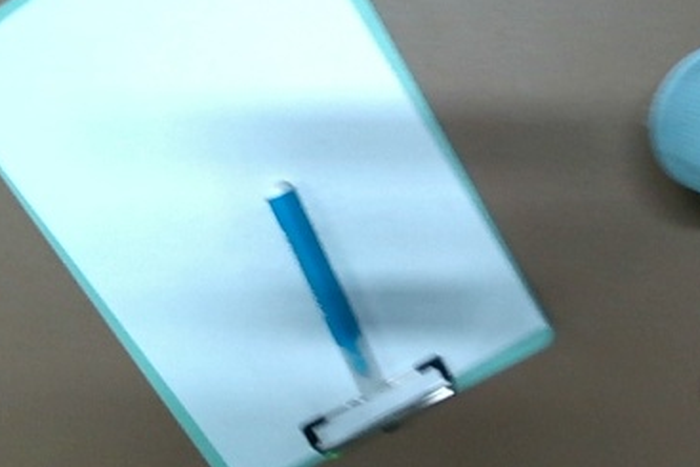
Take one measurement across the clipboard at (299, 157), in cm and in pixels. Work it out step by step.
True size ≈ 22.1 cm
Endpoints: (90, 297), (413, 82)
Size in pixels = √((413 − 90)² + (297 − 82)²) = 388 px
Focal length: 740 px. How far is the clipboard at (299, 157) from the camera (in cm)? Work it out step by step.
Depth = focal length × true size / size in pixels = 740 × 22.1 / 388 = 42.1 cm
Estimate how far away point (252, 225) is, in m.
0.413
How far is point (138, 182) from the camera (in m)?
0.407
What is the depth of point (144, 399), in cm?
44.6
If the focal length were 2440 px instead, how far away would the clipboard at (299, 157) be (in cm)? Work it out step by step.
Depth = focal length × true size / size in pixels = 2440 × 22.1 / 388 = 139.0 cm
